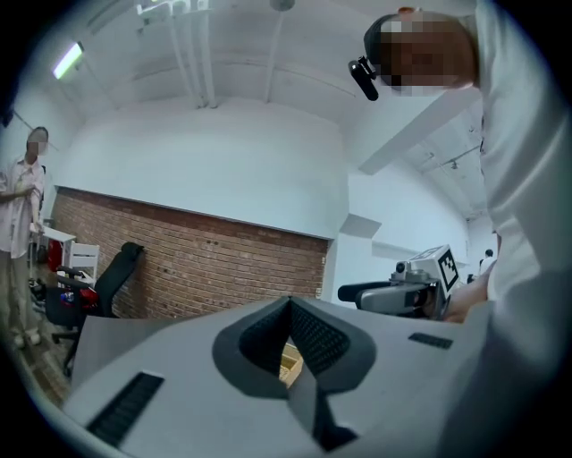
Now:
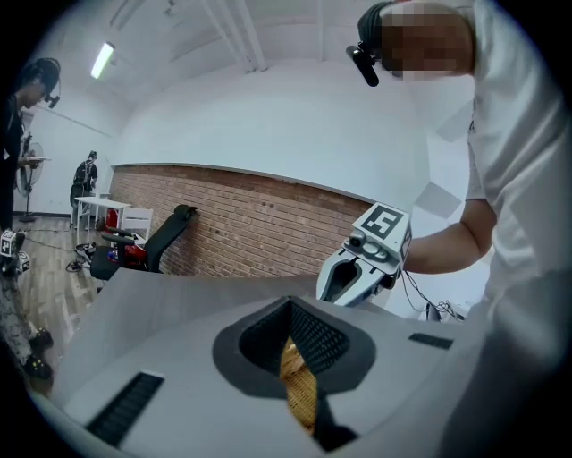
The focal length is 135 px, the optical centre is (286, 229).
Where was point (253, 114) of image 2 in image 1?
[199, 154]
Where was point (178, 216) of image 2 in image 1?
[127, 255]
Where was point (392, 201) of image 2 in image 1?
[321, 232]
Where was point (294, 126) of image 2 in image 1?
[235, 169]
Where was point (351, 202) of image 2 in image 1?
[287, 235]
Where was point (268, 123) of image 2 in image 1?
[212, 165]
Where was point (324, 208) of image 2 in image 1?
[264, 243]
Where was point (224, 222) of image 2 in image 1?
[171, 260]
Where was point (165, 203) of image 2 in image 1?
[111, 239]
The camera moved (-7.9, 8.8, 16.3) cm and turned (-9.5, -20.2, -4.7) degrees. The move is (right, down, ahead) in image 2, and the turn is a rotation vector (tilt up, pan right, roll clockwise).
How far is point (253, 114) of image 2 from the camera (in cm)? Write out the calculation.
Same point in image 1: (199, 154)
Lens distortion: too large to triangulate
Depth by eye ≈ 102.6 cm
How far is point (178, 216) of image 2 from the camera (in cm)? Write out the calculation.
Same point in image 1: (127, 255)
Lens distortion: too large to triangulate
Depth by eye ≈ 110.0 cm
